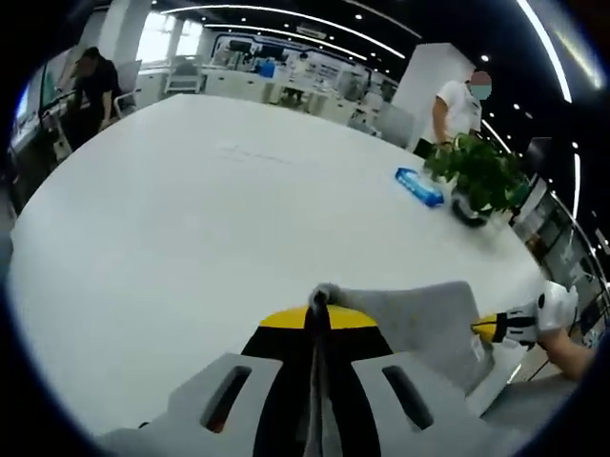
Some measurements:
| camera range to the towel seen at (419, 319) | 21.6 cm |
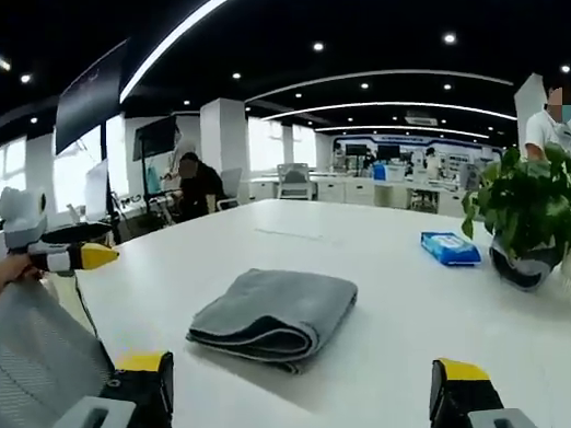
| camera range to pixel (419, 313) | 27.8 cm |
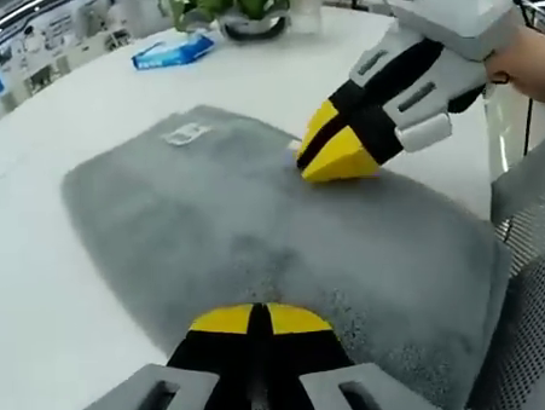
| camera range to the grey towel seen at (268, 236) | 15.8 cm |
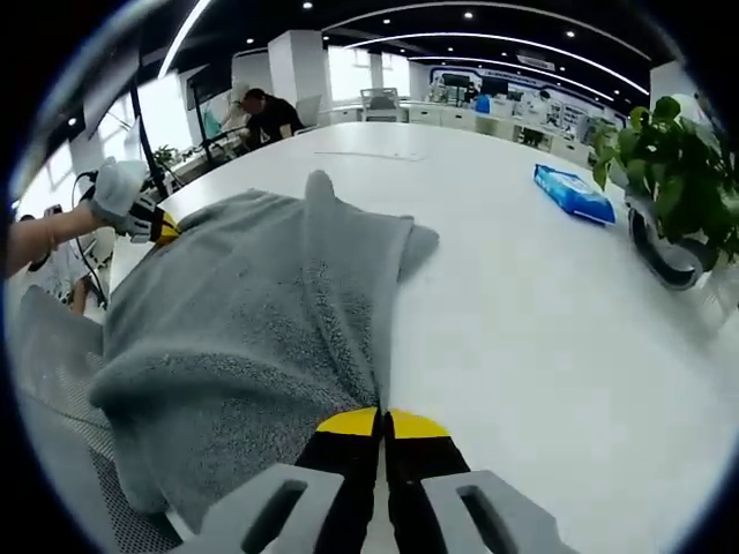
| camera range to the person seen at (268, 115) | 159.1 cm |
